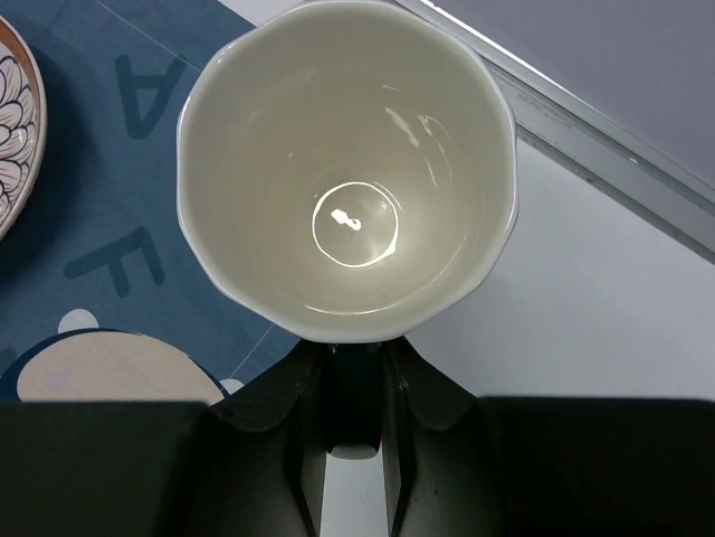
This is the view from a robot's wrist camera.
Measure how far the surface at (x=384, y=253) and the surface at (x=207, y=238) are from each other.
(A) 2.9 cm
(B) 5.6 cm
(B)
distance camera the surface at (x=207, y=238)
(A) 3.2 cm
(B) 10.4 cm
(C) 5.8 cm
(B)
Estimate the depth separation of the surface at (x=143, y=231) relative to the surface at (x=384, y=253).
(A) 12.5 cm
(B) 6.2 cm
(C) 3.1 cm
(A)
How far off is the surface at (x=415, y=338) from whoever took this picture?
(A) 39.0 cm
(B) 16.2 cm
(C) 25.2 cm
(C)
